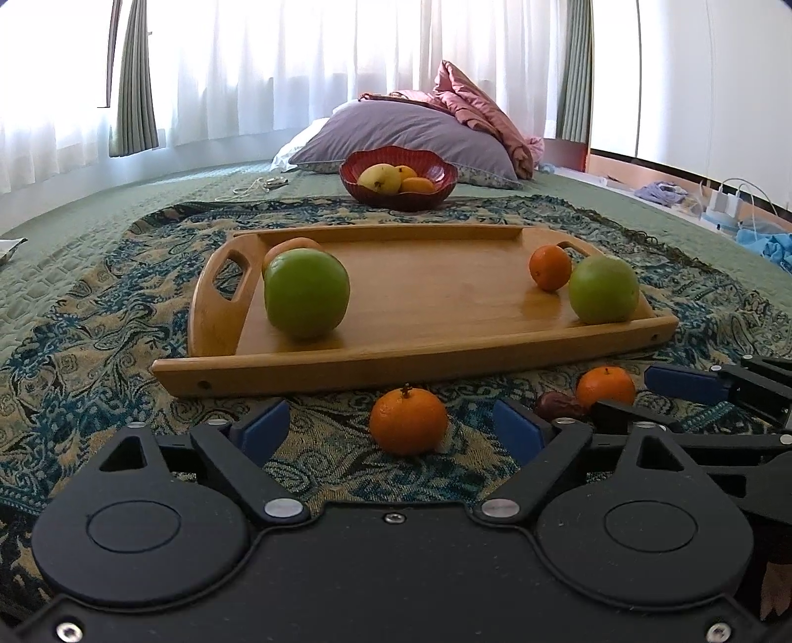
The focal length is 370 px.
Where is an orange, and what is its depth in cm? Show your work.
Location: (408, 421)
Edges: (369, 413), (447, 430)
Size in pixels = sqrt((447 - 369)^2 + (430 - 413)^2) = 80 px
True size: about 3.6 cm
Distance = focal length * true size / size in pixels = 370 * 3.6 / 80 = 16.6 cm
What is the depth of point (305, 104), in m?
1.461
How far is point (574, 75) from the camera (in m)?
1.456
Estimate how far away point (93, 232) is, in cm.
53.8
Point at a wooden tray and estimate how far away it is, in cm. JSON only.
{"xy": [445, 346], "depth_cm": 20.1}
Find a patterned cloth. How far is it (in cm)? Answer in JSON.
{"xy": [99, 322], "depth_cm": 25.4}
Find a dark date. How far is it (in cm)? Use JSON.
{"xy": [559, 405], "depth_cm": 16.7}
